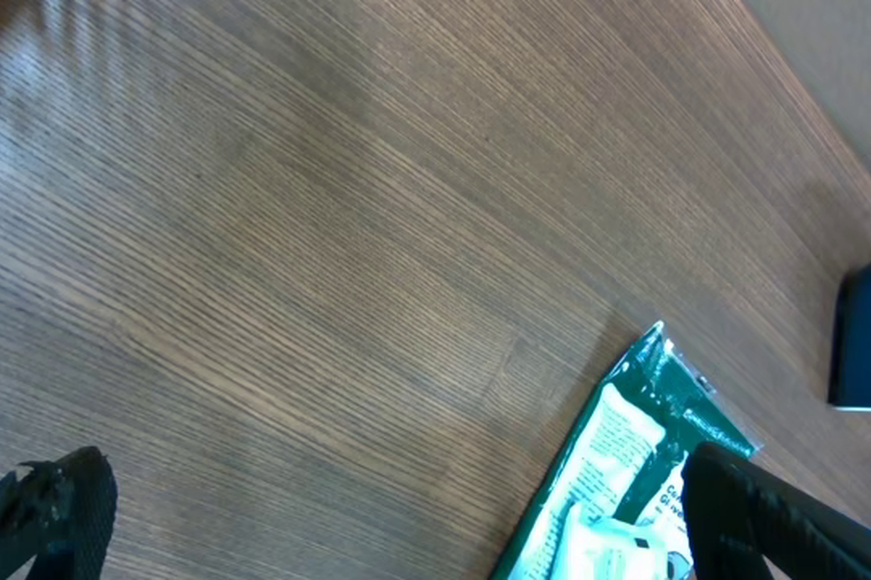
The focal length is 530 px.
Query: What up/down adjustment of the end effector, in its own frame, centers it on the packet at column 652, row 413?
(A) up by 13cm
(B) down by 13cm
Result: B
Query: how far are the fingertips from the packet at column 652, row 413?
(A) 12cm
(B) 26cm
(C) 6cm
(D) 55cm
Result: B
